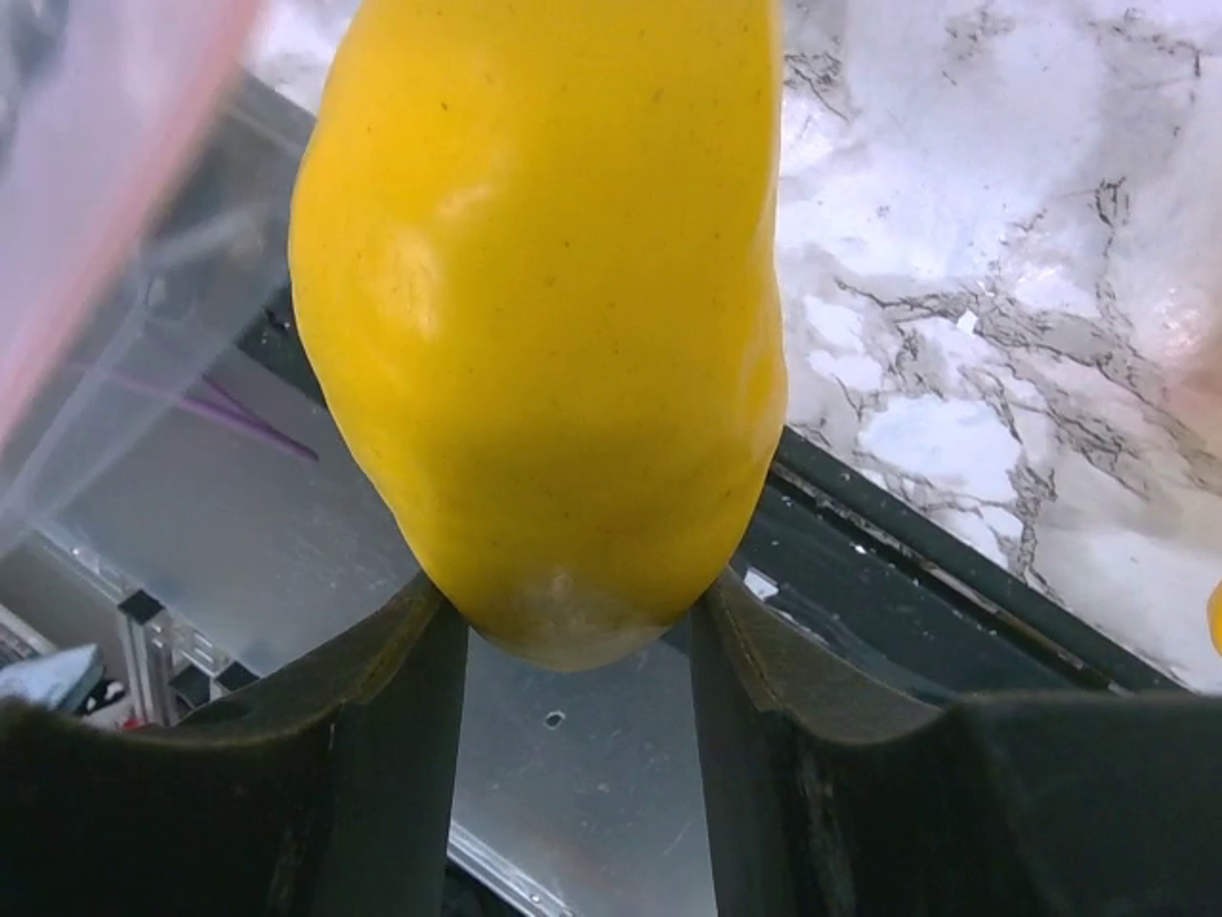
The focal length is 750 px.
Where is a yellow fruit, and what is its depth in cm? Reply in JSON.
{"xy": [537, 195], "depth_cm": 6.3}
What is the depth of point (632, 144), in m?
0.062
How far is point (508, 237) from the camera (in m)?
0.064
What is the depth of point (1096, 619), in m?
0.282
